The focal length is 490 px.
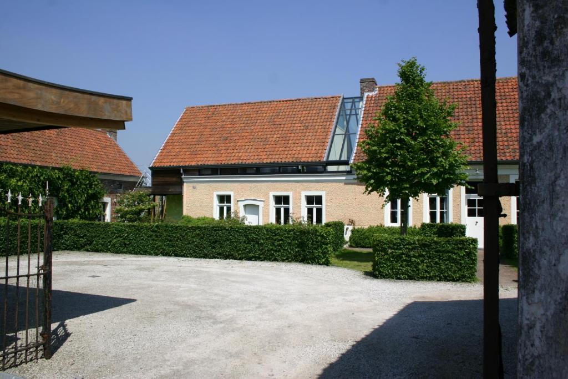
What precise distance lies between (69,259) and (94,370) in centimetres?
1177

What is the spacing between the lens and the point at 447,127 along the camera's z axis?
16062 millimetres

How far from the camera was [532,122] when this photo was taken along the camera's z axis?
2566 mm

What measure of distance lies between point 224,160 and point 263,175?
243 cm

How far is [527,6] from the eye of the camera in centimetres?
261

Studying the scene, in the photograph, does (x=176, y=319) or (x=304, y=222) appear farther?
(x=304, y=222)

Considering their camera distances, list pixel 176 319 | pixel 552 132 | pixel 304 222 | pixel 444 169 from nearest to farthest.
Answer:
pixel 552 132
pixel 176 319
pixel 444 169
pixel 304 222

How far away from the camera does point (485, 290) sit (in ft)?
10.9

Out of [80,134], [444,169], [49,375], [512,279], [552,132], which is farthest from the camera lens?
[80,134]

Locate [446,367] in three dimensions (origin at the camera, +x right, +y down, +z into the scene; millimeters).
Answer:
(2016, 2204, 6082)

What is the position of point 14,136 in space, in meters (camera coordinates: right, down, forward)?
(-12.69, -2.48, 23.16)

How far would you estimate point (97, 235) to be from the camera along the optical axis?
19.3 m

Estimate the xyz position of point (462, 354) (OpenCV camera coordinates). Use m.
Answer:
(2.39, 2.21, 6.58)

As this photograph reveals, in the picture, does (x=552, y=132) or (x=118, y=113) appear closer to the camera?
(x=552, y=132)

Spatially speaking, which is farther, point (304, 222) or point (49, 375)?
point (304, 222)

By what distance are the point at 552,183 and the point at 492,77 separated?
102 centimetres

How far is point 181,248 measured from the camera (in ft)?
58.8

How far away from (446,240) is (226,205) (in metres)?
14.4

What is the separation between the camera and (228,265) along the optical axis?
51.4 feet

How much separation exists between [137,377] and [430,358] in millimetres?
3724

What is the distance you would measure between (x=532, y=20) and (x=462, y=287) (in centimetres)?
1026

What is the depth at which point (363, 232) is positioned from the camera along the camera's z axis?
71.6 ft

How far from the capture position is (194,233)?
696 inches
